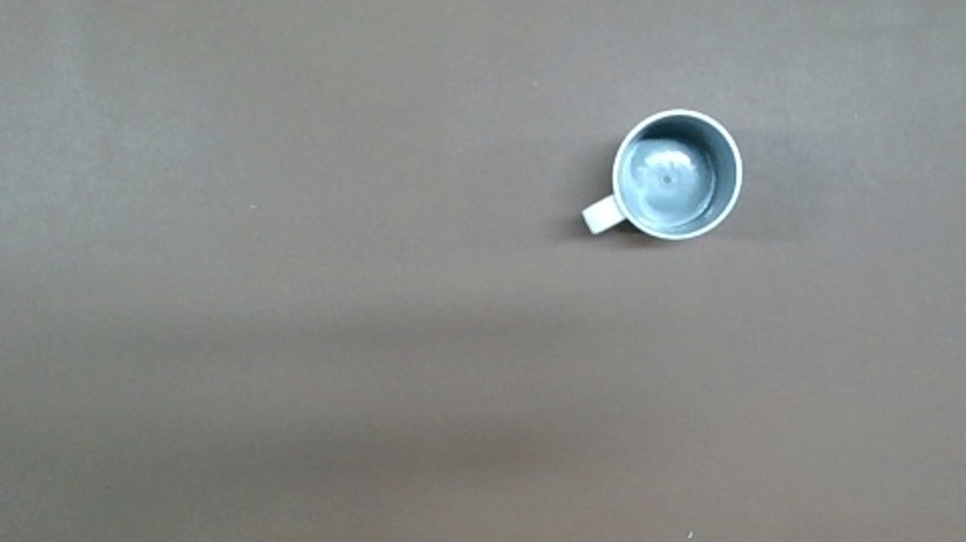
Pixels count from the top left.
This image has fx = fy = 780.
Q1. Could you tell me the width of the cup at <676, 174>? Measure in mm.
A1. ~92 mm

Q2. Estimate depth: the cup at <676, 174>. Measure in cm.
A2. ~58.7 cm

